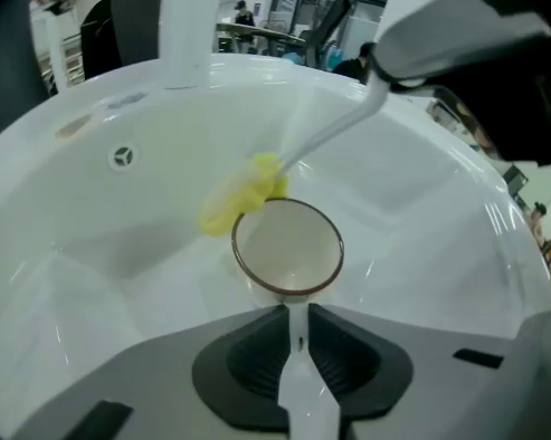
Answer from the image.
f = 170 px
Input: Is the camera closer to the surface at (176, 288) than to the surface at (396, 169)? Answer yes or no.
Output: Yes
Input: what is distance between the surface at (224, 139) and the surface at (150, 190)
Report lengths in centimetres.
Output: Approximately 10.0 cm.
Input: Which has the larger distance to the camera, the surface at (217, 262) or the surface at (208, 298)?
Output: The surface at (217, 262) is farther.
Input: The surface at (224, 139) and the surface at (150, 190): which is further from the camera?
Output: The surface at (224, 139) is the farther one.
